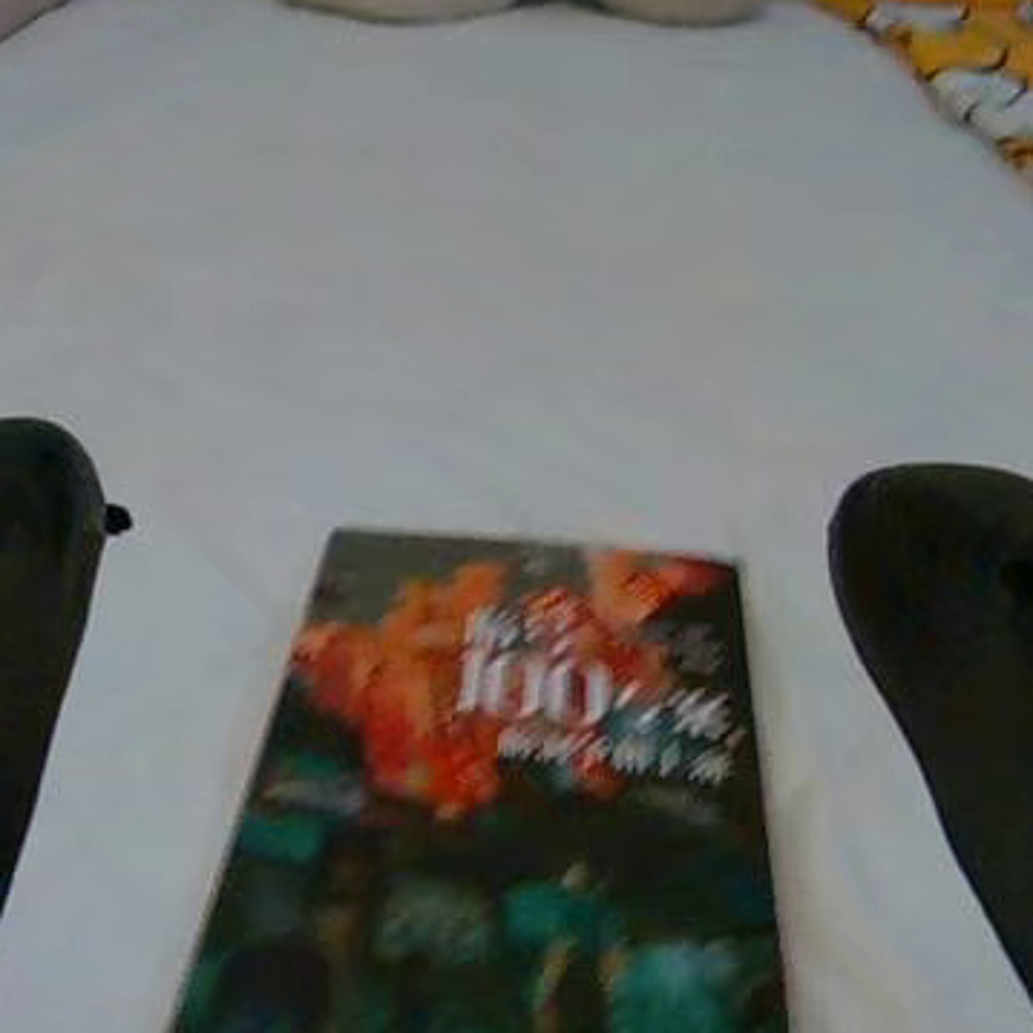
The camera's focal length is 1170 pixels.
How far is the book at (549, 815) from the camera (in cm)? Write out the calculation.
Physical span ≈ 13.9 cm
Edges: (240, 815), (761, 815)
Span in pixels = 761 - 240 = 521 px
Depth = focal length · physical span / span in pixels = 1170 · 13.9 / 521 = 31.2 cm
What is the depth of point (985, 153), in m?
0.798
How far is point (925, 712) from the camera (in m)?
0.091
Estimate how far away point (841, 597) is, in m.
0.104
